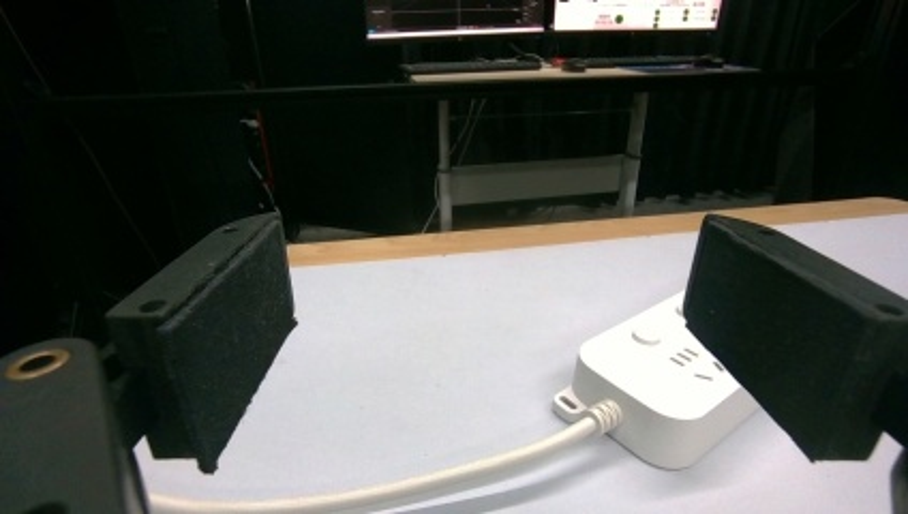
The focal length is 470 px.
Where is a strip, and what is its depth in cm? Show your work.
Location: (658, 390)
Endpoints: (606, 333), (692, 463)
Span in the image = sqrt((692 - 606)^2 + (463 - 333)^2) = 156 px
Actual span: about 7.3 cm
Depth = focal length * actual span / span in the image = 470 * 7.3 / 156 = 22.0 cm
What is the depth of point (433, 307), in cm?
34.2
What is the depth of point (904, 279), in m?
0.367
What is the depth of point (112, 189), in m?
1.158
